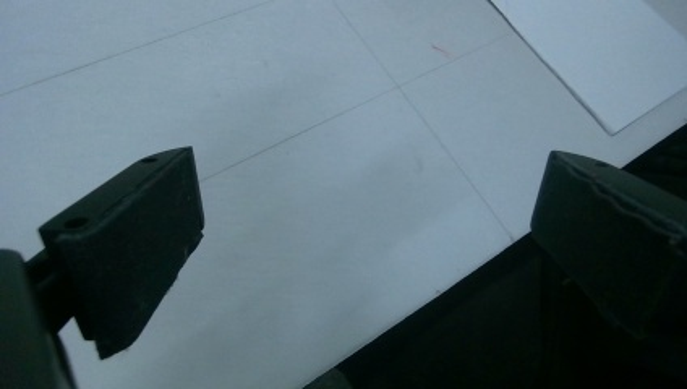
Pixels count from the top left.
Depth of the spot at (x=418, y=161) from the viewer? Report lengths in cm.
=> It's 19.0 cm away.
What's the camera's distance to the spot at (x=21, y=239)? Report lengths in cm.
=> Roughly 15.4 cm.
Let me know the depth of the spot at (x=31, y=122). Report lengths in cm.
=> Roughly 17.5 cm.
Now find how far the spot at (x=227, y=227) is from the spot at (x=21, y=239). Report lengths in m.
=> approx 0.088 m
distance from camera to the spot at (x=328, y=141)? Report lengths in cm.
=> It's 18.8 cm away.
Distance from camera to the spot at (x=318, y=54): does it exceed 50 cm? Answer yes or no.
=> no
